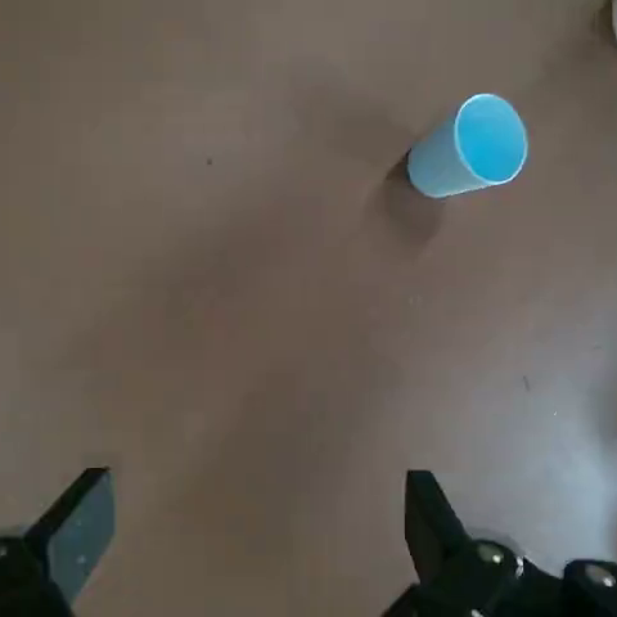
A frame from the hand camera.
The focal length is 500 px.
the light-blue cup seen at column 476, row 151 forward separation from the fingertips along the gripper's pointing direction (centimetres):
33
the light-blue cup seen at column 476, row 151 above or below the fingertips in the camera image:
above
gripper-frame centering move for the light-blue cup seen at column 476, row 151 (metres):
0.18 to the right; 0.16 up
